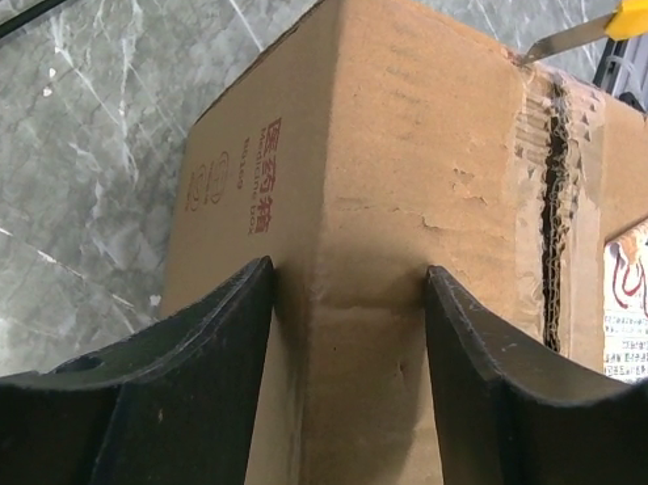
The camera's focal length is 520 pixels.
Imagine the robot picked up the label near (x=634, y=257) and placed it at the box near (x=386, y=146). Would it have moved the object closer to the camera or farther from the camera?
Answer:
Closer.
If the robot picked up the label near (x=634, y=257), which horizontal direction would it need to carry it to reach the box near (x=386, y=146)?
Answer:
Left.
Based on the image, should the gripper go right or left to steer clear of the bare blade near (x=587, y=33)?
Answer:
Left.
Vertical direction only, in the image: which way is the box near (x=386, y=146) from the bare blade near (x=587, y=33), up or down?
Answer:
Down.
